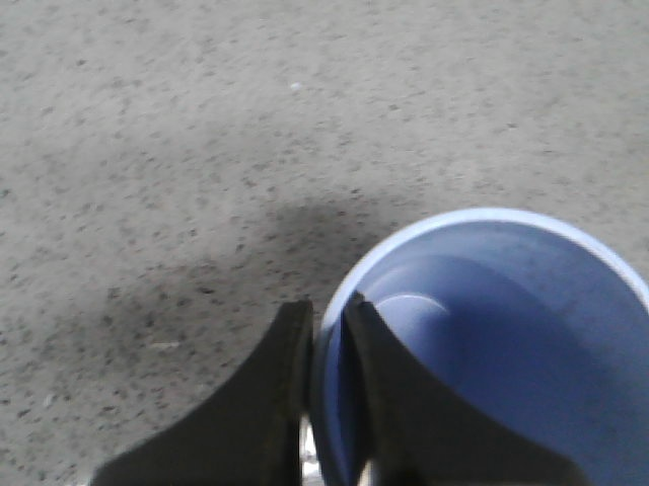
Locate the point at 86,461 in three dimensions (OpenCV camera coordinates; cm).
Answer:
(-8.8, 8.8, 18.4)

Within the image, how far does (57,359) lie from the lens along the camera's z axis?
189 mm

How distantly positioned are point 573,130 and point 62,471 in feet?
0.91

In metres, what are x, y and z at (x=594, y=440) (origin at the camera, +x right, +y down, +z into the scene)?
(0.071, 0.058, 0.132)

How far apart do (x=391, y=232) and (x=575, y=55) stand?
0.15 metres

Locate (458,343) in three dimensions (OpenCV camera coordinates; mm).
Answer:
(50, 47, 188)

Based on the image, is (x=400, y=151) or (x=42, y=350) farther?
(x=400, y=151)

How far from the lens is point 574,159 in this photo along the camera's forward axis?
26.0 cm

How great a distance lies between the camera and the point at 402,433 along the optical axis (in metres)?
0.07

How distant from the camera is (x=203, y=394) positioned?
0.20m

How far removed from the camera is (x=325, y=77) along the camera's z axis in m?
0.24

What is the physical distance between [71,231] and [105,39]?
8.6 cm

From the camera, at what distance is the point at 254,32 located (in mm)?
235

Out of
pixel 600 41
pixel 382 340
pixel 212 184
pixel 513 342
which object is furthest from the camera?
pixel 600 41

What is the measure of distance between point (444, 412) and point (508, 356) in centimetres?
10.5

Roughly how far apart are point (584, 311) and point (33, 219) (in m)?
0.20

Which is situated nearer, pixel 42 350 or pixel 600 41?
pixel 42 350

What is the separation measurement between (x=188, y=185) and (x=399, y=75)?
4.59 inches

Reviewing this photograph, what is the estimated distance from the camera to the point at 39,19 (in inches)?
8.44

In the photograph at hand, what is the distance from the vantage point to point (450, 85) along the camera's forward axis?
253 millimetres

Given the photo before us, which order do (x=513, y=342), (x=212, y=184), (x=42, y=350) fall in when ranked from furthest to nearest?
(x=212, y=184) > (x=42, y=350) > (x=513, y=342)

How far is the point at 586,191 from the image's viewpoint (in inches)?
10.14

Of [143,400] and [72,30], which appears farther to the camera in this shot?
[72,30]
